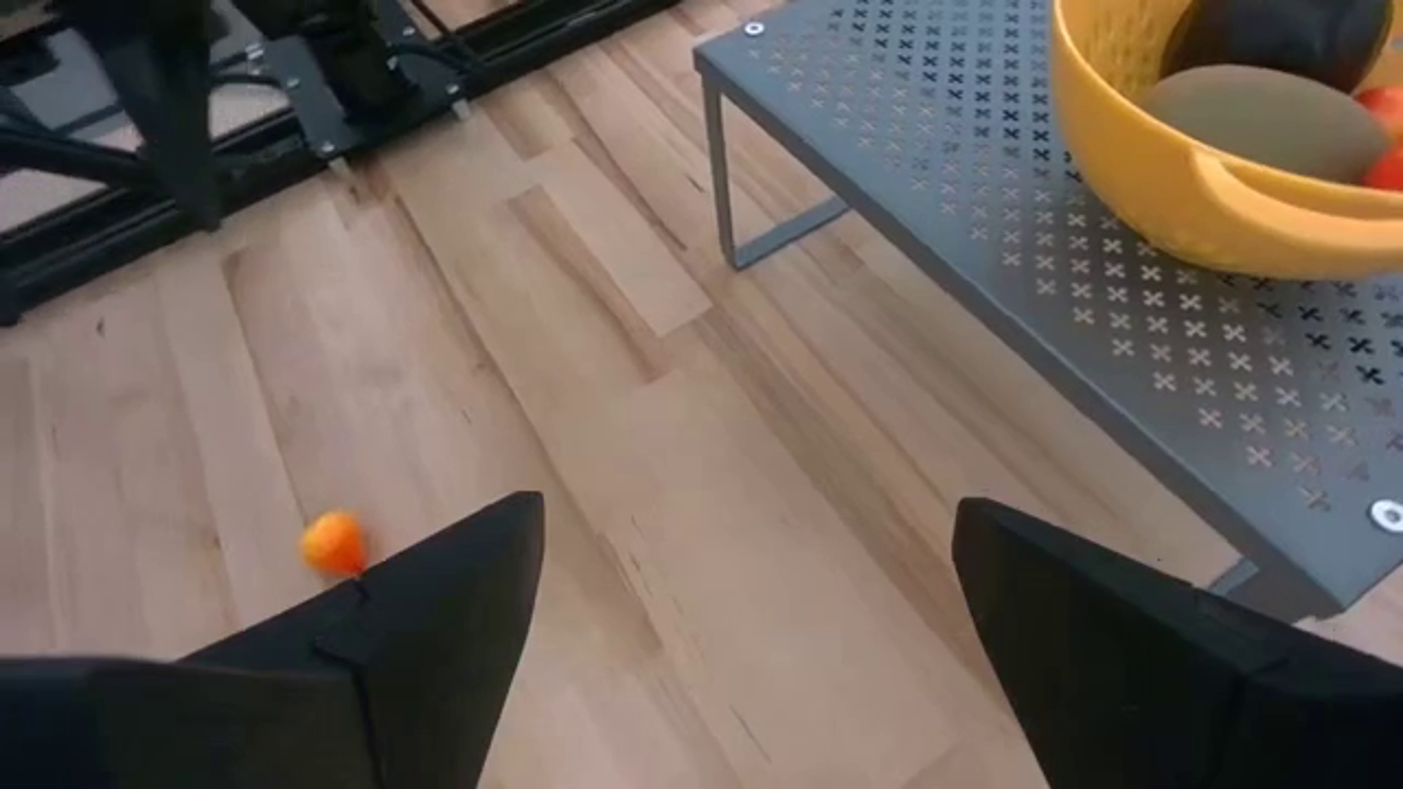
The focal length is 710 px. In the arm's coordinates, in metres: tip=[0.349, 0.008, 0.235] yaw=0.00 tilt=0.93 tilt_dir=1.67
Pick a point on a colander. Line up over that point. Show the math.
Colander: pixel (1228, 163)
Where the gripper would land: (796, 731)
Offset right in the image: about 0.112 m
Offset up in the image: about 0.091 m
Image right, in the arm's axes = (cos(yaw), sin(yaw)) = (cos(0.00), sin(0.00)) = (1.000, 0.000)
Image up, in the arm's axes = (-sin(yaw), cos(yaw)) = (0.000, 1.000)
Move = offset right * image right + offset up * image up = 0.112 * (1.000, 0.000) + 0.091 * (0.000, 1.000) = (0.112, 0.091) m
Goal = tip + move = (0.349, 0.008) + (0.112, 0.091) = (0.461, 0.099) m
Length of the move = sqrt(0.112^2 + 0.091^2) = 0.144 m
Lined up before moving (within 0.02 m)? 0.144 >= 0.02, so no
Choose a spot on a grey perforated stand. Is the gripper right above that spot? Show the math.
Grey perforated stand: pixel (1031, 264)
Where the gripper would land: (796, 731)
Offset right in the image: about 0.095 m
Offset up in the image: about 0.130 m
Image right, in the arm's axes = (cos(yaw), sin(yaw)) = (cos(0.00), sin(0.00)) = (1.000, 0.000)
Image up, in the arm's axes = (-sin(yaw), cos(yaw)) = (0.000, 1.000)
Move = offset right * image right + offset up * image up = 0.095 * (1.000, 0.000) + 0.130 * (0.000, 1.000) = (0.095, 0.130) m
Goal = tip + move = (0.349, 0.008) + (0.095, 0.130) = (0.444, 0.138) m
Length of the move = sqrt(0.095^2 + 0.130^2) = 0.161 m
Lined up (within 0.02 m)? 0.161 >= 0.02, so no
